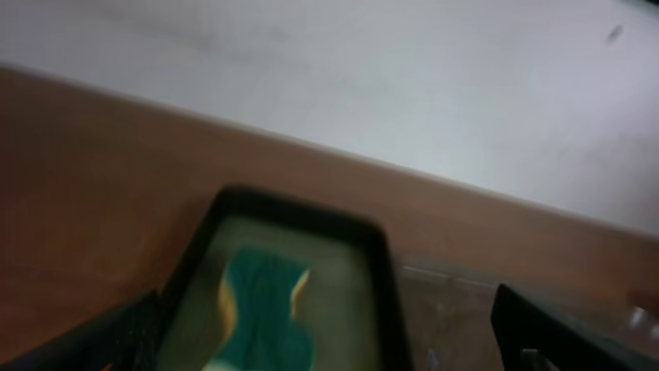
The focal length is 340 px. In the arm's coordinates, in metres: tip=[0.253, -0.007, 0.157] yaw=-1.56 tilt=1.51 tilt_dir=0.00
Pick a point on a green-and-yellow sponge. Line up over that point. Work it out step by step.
Green-and-yellow sponge: at (266, 341)
Going straight down, the gripper lands: below the picture
Gap right in the picture ≈ -0.005 m
Gap up in the picture ≈ 0.080 m
Picture right, in the arm's axes = (cos(yaw), sin(yaw)) = (cos(-1.56), sin(-1.56)) = (0.011, -1.000)
Picture up, in the arm's axes = (-sin(yaw), cos(yaw)) = (1.000, 0.011)
Move = gap right × picture right + gap up × picture up = -0.005 × (0.011, -1.000) + 0.080 × (1.000, 0.011) = (0.080, 0.006) m
New position = tip + move = (0.253, -0.007) + (0.080, 0.006) = (0.333, -0.001) m
Distance to move = √(0.080² + 0.006²) = 0.080 m
Lined up before moving (within 0.02 m)? 0.080 ≥ 0.02, so no
